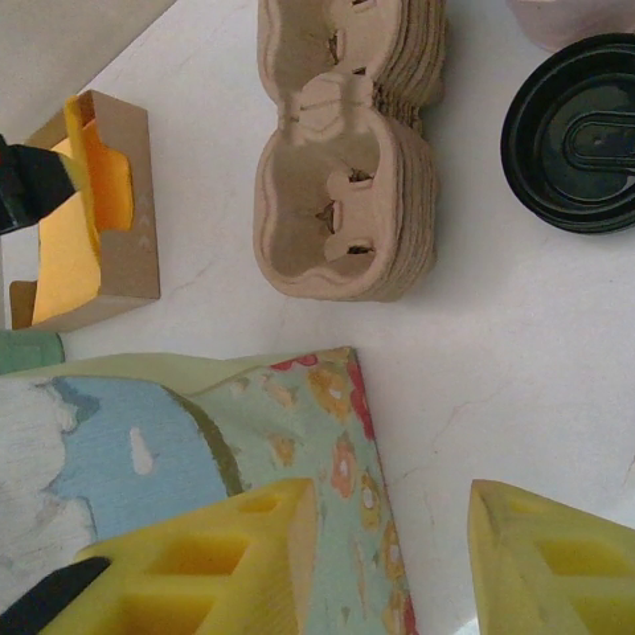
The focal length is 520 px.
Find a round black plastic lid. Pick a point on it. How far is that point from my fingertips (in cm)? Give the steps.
Where the fingertips would meet: at (392, 503), depth ≈ 9.4 cm
Round black plastic lid: at (603, 125), depth ≈ 25.8 cm
Forward = object depth - fingertip depth = 25.8 - 9.4 = 16.4 cm
Right of the fingertips ≈ 10.8 cm
Down from the fingertips ≈ -13.0 cm
Distance = √(forward² + right² + down²) = √(16.4² + 10.8² + (-13.0)²) = 23.5 cm
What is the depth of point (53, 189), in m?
0.43
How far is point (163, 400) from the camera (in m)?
0.25
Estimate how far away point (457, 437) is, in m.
0.33
